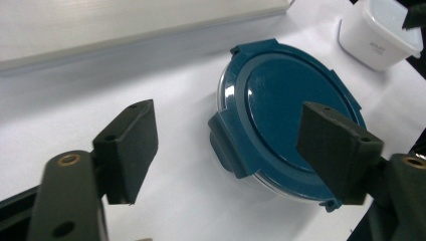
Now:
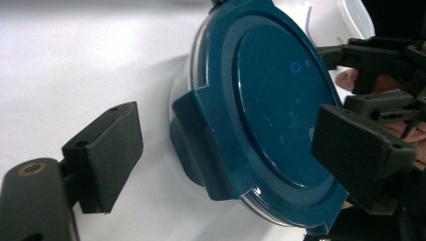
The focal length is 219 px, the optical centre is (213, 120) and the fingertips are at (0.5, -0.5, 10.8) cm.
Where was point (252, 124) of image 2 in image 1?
[261, 129]
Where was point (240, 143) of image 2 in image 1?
[253, 140]
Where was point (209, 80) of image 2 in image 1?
[227, 105]
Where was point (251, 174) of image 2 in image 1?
[261, 160]
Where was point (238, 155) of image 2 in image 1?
[251, 149]
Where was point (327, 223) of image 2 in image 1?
[336, 199]
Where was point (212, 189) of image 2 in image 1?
[237, 172]
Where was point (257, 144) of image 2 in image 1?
[266, 142]
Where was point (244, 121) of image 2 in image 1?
[255, 128]
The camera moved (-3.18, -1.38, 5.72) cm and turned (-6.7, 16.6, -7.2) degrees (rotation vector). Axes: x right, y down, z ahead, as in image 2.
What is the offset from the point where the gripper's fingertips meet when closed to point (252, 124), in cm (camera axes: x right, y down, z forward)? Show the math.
In image 1: (261, 129)
Lens distortion: small
Corrected for the turn = (261, 129) rotated by (6.7, -16.6, 7.2) degrees = (197, 105)
Parallax in x = 197 - 252 = -55 px
Pixels from centre = 197 - 213 = -16 px
Depth = (focal length × move right - pixels from centre × move ahead) / parallax = (219 × (-3.18) - (-16) × 5.72) / (-55) = (-696.42 - (-91.52)) / (-55) = -604.9 / (-55) = 11.0 cm
Right of the camera = (x - centre x) × depth / focal length = (252 - 213) × 11.0 / 219 = 2.0 cm
Down from the camera = (y - centre y) × depth / focal length = (124 - 120) × 11.0 / 219 = 0.2 cm
From the fingertips = (right, down, depth) - fingertips = (2.0, 0.2, 11.0) - (0.5, -0.5, 10.8) = (1.5, 0.7, 0.2) cm
Between the fingers? yes
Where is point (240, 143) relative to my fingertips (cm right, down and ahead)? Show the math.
In image 1: (253, 140)
Lens distortion: small
Corrected for the turn = (253, 140) rotated by (6.7, -16.6, 7.2) degrees = (188, 115)
Parallax in x = 188 - 240 = -52 px
Pixels from centre = 188 - 213 = -25 px
Depth = (focal length × move right - pixels from centre × move ahead) / parallax = (219 × (-3.18) - (-25) × 5.72) / (-52) = (-696.42 - (-143)) / (-52) = -553.42 / (-52) = 10.6 cm
Right of the camera = (x - centre x) × depth / focal length = (240 - 213) × 10.6 / 219 = 1.3 cm
Down from the camera = (y - centre y) × depth / focal length = (143 - 120) × 10.6 / 219 = 1.1 cm
From the fingertips = (right, down, depth) - fingertips = (1.3, 1.1, 10.6) - (0.5, -0.5, 10.8) = (0.8, 1.6, -0.2) cm
Between the fingers? maybe
